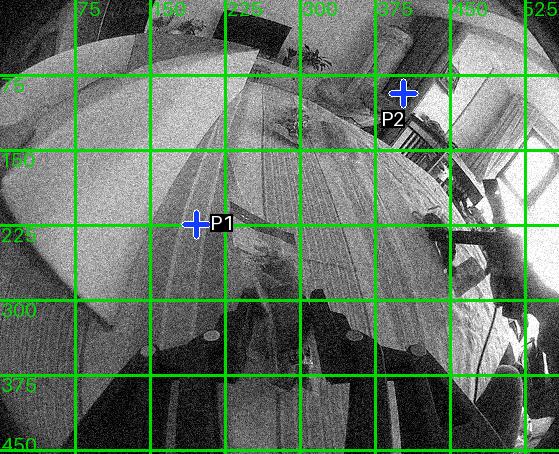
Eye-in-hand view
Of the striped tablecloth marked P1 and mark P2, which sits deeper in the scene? mark P2
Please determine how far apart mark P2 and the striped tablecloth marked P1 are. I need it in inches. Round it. 112
